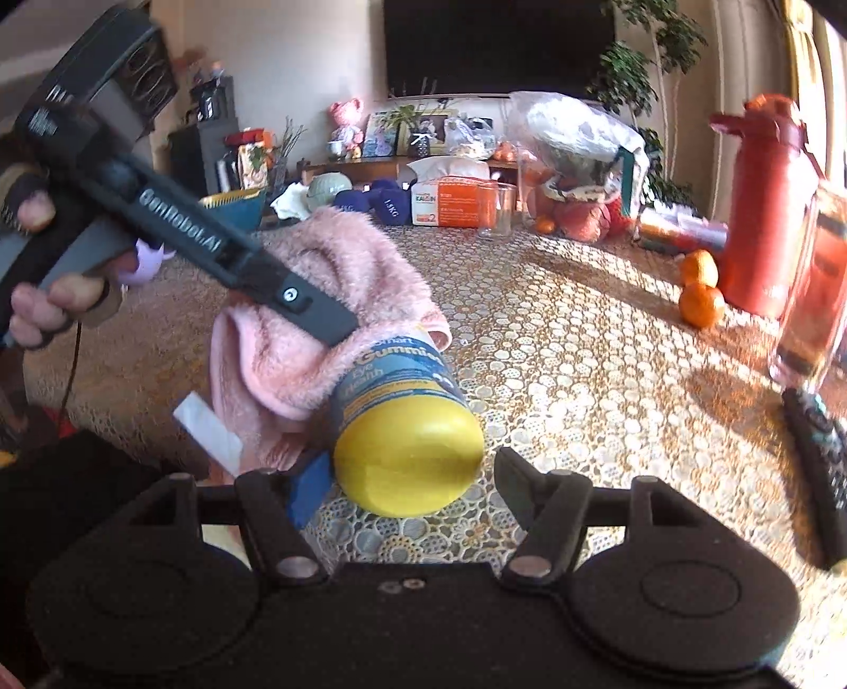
**Question:** Does the yellow cap at (407,461) measure less than 81 millimetres from side to side?
(a) No
(b) Yes
**Answer:** b

**Question:** Out of the cloth at (296,350) and the yellow cap at (407,461), which is closer in?
(a) the yellow cap
(b) the cloth
**Answer:** a

**Question:** Please give distance of the cloth at (296,350) from the yellow cap at (407,461).
(a) 79 millimetres
(b) 43 millimetres
**Answer:** a

